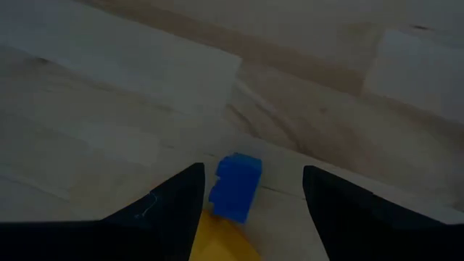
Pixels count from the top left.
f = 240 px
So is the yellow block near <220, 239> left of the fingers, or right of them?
Left
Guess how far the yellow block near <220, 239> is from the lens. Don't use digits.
Fourteen centimetres
